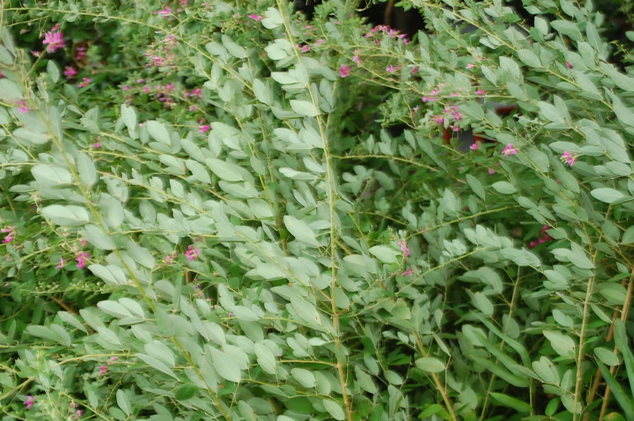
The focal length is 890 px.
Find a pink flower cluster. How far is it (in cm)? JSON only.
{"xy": [387, 32], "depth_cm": 105.6}
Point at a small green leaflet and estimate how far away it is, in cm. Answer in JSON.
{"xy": [66, 214], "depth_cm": 64.7}
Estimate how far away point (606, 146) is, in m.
0.770
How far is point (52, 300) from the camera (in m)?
1.135
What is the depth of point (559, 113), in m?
0.826
